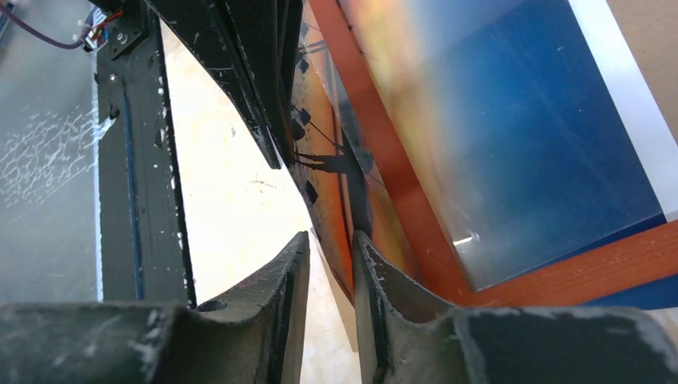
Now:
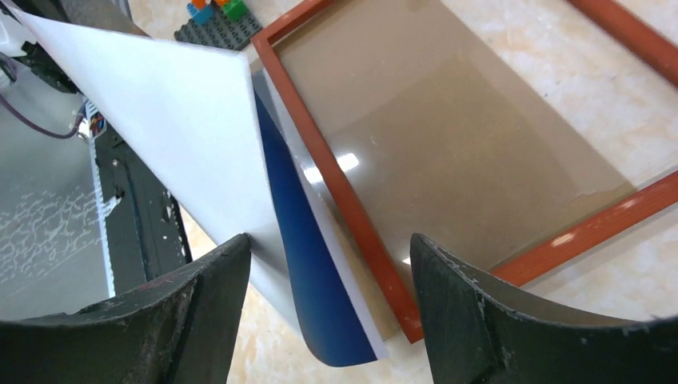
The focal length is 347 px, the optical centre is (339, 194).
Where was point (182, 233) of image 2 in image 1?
[174, 161]
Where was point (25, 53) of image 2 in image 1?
out of view
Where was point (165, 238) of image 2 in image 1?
[155, 166]
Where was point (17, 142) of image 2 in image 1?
[31, 59]
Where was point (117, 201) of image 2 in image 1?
[112, 122]
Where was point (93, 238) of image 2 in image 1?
[86, 163]
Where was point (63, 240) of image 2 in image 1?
[60, 165]
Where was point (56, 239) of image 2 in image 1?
[54, 164]
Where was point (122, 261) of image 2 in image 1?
[110, 191]
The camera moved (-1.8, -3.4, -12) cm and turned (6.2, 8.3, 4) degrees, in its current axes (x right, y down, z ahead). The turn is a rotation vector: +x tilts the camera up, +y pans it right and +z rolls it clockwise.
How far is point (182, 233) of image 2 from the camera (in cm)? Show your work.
In image 1: (174, 161)
Lens distortion: small
With the camera's turn undone = (174, 161) rotated by (-6.2, -8.3, -4) degrees = (107, 212)
Parallax in x = 107 - 182 = -75 px
Pixels from centre = 107 - 339 = -232 px
Depth = (focal length * move right - pixels from centre * move ahead) / parallax = (347 * (-1.8) - (-232) * (-12)) / (-75) = (-624.6 - 2784) / (-75) = -3408.6 / (-75) = 45.4 cm
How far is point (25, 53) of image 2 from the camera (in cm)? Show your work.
In image 1: out of view, so can't triangulate
Estimated depth ~ 43.1 cm
